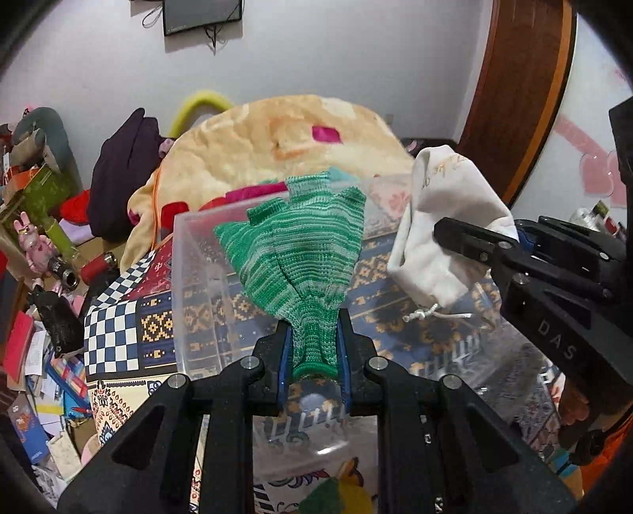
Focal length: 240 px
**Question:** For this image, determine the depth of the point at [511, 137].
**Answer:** 128.7 cm

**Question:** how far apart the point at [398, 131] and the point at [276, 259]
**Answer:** 201.6 cm

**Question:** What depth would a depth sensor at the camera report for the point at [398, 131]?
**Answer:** 171.5 cm

